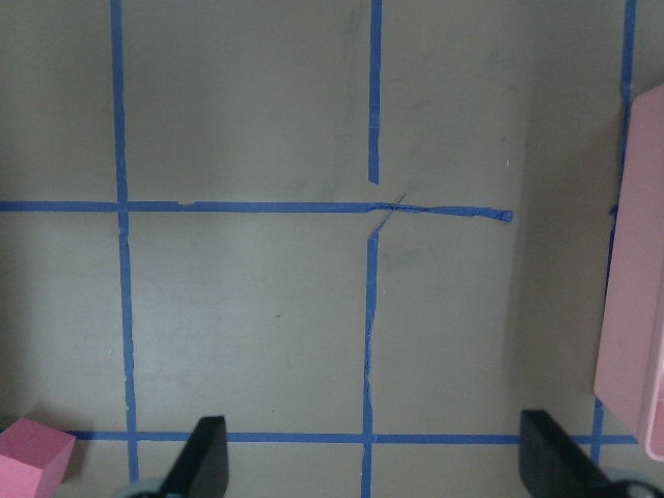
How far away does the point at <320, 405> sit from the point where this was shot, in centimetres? The camera is 49.1 cm from the point at <320, 405>.
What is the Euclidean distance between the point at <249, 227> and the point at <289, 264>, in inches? Looks like 2.1 in.
